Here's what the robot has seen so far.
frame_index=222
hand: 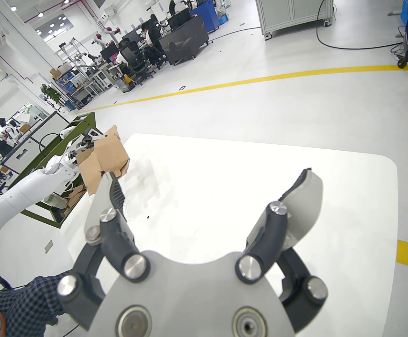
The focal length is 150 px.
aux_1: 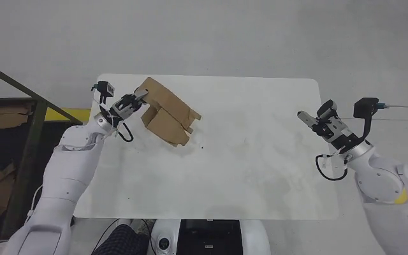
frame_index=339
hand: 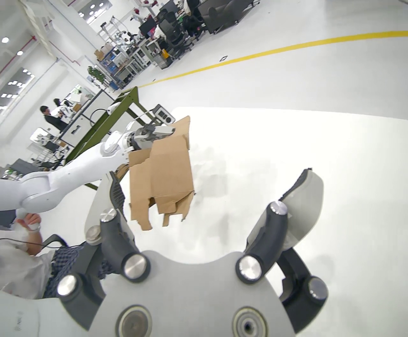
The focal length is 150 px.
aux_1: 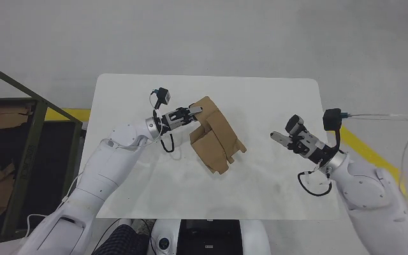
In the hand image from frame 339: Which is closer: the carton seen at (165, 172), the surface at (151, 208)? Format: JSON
{"answer": "carton seen at (165, 172)"}
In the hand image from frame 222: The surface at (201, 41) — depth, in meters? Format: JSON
{"answer_m": 3.31}
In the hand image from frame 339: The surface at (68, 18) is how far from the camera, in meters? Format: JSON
{"answer_m": 3.51}
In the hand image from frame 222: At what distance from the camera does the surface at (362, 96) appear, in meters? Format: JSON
{"answer_m": 1.05}
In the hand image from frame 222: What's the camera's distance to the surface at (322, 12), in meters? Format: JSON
{"answer_m": 1.86}
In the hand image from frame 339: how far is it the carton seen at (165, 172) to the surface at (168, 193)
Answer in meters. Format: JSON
{"answer_m": 0.04}
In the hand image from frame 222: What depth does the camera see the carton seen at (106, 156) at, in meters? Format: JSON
{"answer_m": 0.44}
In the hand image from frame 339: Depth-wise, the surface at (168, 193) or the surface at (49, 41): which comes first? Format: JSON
{"answer": "surface at (168, 193)"}
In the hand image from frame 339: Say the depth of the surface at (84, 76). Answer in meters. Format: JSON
{"answer_m": 4.90}
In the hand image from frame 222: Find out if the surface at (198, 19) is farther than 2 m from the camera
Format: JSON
{"answer": true}
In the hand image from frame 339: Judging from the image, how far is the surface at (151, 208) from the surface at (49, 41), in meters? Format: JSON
{"answer_m": 6.89}
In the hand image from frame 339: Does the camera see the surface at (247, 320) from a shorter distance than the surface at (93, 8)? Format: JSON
{"answer": true}
